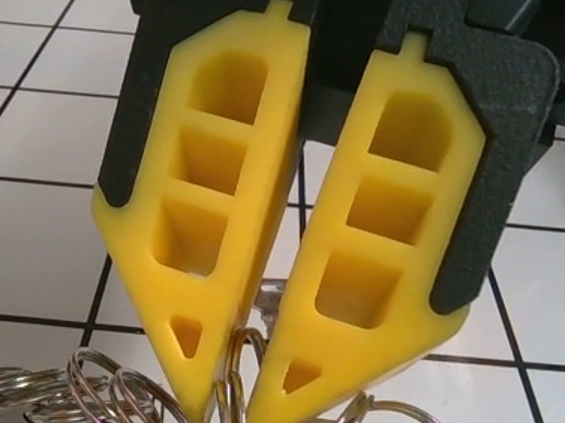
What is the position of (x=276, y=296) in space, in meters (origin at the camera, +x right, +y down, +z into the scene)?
(-0.003, 0.042, 0.289)

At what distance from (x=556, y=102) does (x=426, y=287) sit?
6.0 cm

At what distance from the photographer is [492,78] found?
0.294 feet

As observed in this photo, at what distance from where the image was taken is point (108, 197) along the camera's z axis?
0.299 feet

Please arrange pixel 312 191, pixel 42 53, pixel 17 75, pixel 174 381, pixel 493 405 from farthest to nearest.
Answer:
1. pixel 42 53
2. pixel 17 75
3. pixel 312 191
4. pixel 493 405
5. pixel 174 381

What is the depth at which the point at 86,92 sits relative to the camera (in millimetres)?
416

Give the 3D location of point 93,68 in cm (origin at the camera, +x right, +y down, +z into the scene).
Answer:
(-14.2, -10.7, 44.3)

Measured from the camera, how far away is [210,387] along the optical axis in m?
0.088

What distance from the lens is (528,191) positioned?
0.386 m

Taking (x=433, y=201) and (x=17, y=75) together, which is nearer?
(x=433, y=201)

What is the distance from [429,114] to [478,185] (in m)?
0.013

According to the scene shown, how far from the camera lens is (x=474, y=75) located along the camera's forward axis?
90mm

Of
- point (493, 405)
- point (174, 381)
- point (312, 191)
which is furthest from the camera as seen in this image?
point (312, 191)

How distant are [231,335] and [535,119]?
0.055 meters

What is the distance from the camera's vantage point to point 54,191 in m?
0.332

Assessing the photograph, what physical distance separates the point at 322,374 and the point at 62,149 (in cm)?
31.8

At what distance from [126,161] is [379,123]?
0.039 m

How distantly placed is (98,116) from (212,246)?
0.324m

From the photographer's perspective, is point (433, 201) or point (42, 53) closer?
point (433, 201)

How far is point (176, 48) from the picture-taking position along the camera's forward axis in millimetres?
94

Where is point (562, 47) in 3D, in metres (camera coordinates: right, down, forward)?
(0.052, -0.030, 0.118)

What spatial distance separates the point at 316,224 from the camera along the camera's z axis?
0.088m
